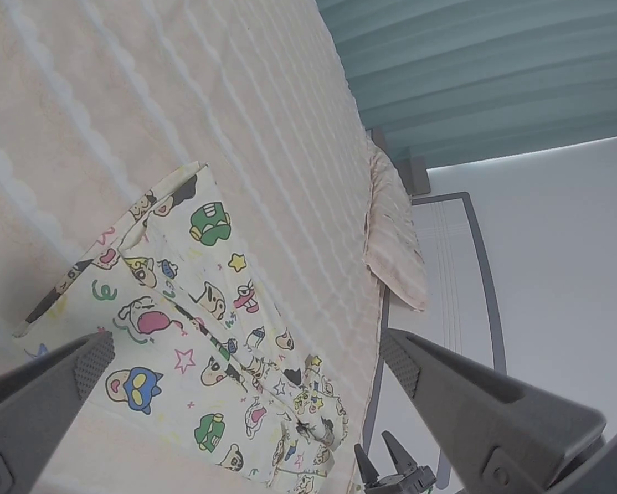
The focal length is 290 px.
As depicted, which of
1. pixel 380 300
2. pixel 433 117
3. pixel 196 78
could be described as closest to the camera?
pixel 196 78

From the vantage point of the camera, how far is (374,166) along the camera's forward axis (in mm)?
1270

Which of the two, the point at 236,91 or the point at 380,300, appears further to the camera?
the point at 380,300

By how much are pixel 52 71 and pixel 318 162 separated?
56.3cm

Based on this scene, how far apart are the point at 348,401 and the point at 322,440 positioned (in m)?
0.270

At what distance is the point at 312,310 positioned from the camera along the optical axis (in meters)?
0.558

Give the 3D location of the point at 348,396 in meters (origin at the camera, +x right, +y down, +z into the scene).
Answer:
(0.115, 0.392, 0.741)

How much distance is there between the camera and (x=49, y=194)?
0.146 m

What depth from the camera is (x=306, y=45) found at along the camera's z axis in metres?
0.704

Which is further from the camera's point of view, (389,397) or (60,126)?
(389,397)

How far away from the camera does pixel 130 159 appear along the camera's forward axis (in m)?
0.212

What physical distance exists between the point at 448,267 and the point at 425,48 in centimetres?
106.3

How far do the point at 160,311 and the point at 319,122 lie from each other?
621 millimetres

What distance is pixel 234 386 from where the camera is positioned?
30.1cm

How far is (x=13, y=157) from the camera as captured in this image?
0.119 m

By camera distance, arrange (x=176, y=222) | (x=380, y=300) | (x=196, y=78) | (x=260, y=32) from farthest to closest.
(x=380, y=300)
(x=260, y=32)
(x=196, y=78)
(x=176, y=222)

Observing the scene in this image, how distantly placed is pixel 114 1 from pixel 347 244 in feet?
2.372

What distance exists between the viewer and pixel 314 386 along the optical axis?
0.484 meters

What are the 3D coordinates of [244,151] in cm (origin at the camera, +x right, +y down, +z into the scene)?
(-8.7, -13.3, 37.8)

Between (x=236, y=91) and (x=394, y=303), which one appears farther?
(x=394, y=303)

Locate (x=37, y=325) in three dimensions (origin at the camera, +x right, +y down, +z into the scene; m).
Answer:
(-0.168, 0.060, 0.133)

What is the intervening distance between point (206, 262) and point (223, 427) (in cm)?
19.3

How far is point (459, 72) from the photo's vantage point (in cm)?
128.3
